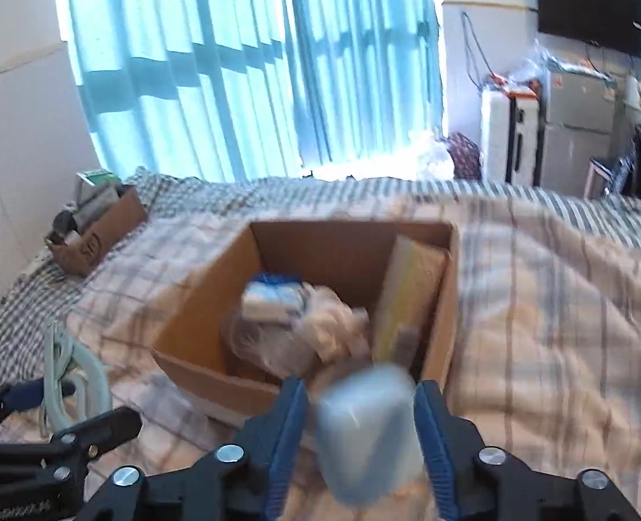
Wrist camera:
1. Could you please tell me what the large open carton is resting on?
A bed with a plaid cover
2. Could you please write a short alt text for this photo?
A robot gripper holds a pale object in front of an open cardboard box on a bed with a plaid cover.
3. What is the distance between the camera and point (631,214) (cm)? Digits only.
39.9
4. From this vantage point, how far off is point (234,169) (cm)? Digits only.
162.6
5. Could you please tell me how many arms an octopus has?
Eight
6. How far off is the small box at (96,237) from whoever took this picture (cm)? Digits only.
61.2
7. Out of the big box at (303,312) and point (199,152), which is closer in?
big box at (303,312)
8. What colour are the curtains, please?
Light blue or turquoise
